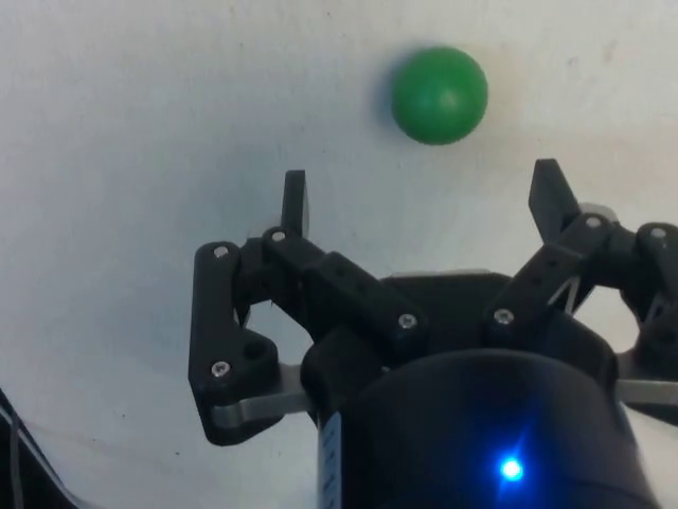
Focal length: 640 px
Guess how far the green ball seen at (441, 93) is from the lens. roughly 27.7 cm
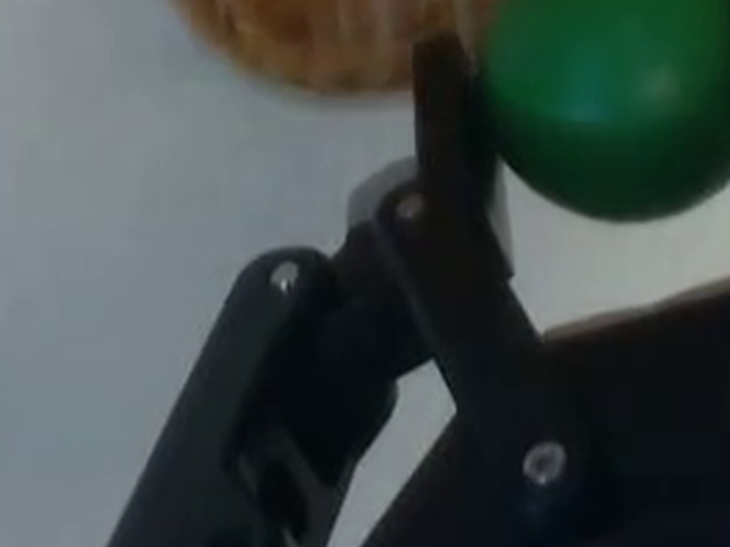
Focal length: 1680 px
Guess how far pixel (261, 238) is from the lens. roughly 41.8 cm
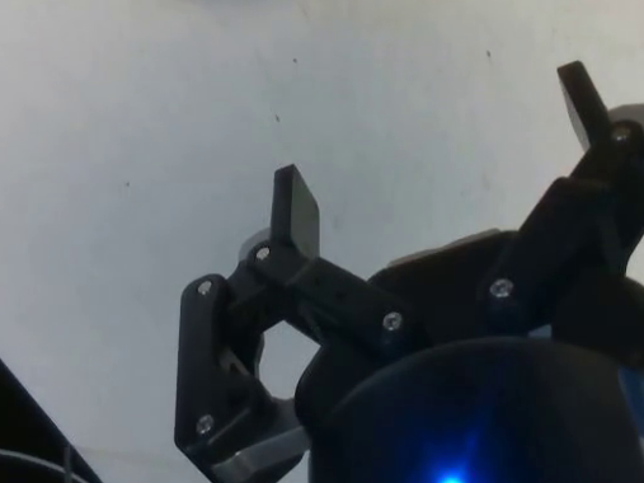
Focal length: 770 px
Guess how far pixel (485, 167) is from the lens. roughly 46.4 cm
